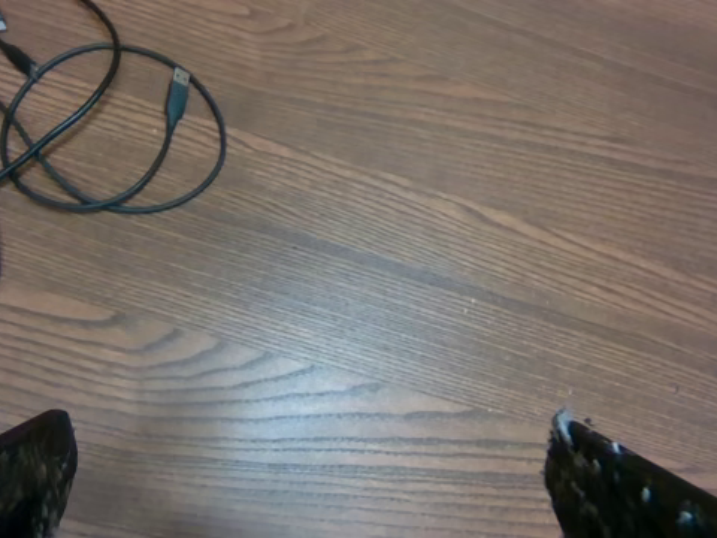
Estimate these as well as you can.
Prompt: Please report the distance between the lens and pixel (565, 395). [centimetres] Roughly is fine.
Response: 38 cm or so.

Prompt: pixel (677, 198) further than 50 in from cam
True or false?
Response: False.

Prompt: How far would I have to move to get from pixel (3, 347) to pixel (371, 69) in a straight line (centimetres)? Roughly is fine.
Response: Around 35 cm.

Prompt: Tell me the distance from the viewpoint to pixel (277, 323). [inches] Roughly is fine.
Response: The depth is 13 in.

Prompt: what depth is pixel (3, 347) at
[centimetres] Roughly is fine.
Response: About 28 cm from the camera.

